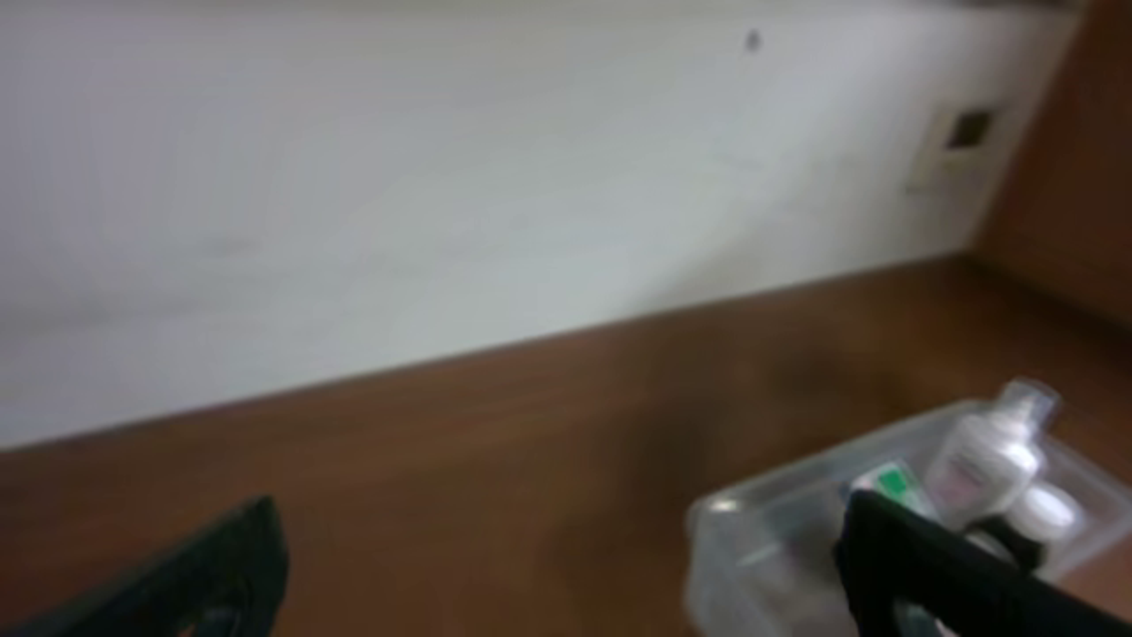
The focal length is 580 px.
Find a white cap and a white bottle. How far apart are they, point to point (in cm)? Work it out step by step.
White cap: pixel (1044, 514), depth ≈ 38.2 cm
White bottle: pixel (987, 462), depth ≈ 45.9 cm
Offset across the image ≈ 2.4 cm
Depth offset = 45.9 - 38.2 = 7.7 cm
Total distance = √(offset across the image² + depth offset²) = √(2.4² + 7.7²) = 8.1 cm
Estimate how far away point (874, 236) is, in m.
0.867
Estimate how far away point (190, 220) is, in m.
0.473
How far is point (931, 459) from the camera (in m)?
0.499
